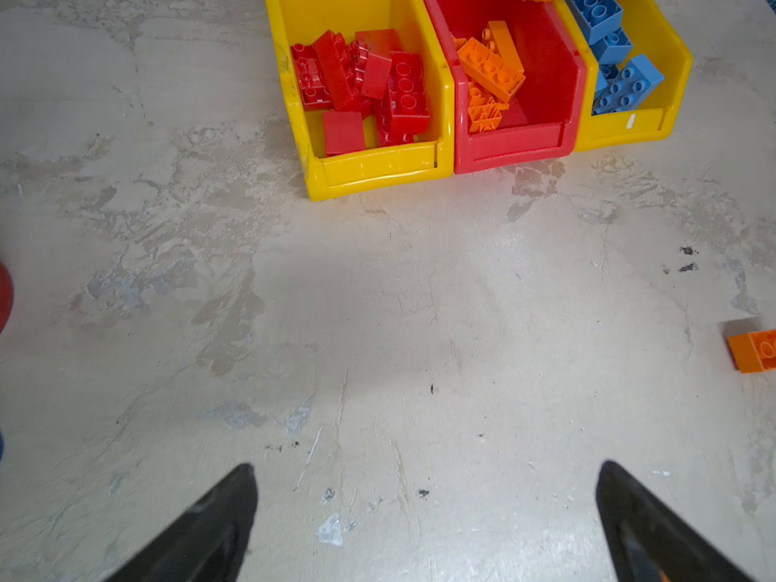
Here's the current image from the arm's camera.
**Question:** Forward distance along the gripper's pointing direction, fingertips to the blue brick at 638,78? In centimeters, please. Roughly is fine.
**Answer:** 30 cm along the approach axis.

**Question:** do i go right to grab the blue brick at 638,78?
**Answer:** Yep.

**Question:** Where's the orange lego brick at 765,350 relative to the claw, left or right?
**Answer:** It's right for the orange lego brick at 765,350.

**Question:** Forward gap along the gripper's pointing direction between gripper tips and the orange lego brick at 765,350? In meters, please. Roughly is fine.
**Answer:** Roughly 0.18 m.

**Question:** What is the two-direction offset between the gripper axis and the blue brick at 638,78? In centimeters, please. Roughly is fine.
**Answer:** To line the gripper up with the blue brick at 638,78 in its own frame, it should move 20 cm to the right and 10 cm up.

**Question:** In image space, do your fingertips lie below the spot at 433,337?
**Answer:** Yep.

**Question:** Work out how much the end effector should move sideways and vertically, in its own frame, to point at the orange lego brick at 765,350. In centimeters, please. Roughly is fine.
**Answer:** Move 30 cm to the right and 10 cm down.

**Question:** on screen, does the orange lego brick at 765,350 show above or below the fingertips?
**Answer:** In the image, the orange lego brick at 765,350 is above the fingertips.

